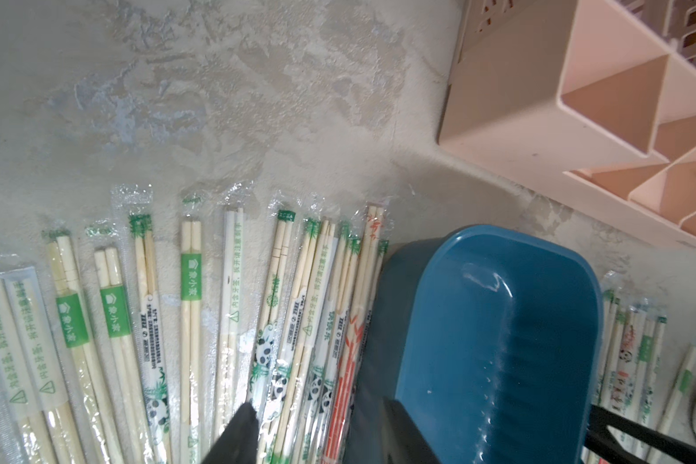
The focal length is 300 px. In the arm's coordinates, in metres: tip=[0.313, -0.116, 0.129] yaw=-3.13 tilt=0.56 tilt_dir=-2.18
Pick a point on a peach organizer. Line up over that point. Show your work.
Peach organizer: at (623, 87)
Going straight down, the gripper lands at: (267, 326)
Gap right in the image ≈ 0.217 m
Gap up in the image ≈ 0.145 m
Image right, in the arm's axes = (cos(yaw), sin(yaw)) = (cos(-3.13), sin(-3.13)) = (-1.000, -0.012)
Image up, in the arm's axes = (-sin(yaw), cos(yaw)) = (0.012, -1.000)
Move = gap right · image right + gap up · image up = 0.217 · (-1.000, -0.012) + 0.145 · (0.012, -1.000) = (-0.215, -0.148) m
Target = tip + move = (0.313, -0.116) + (-0.215, -0.148) = (0.098, -0.264) m
Distance to move = √((-0.215)² + (-0.148)²) = 0.261 m
Lined up before the move (within 0.02 m)? 0.261 ≥ 0.02, so no
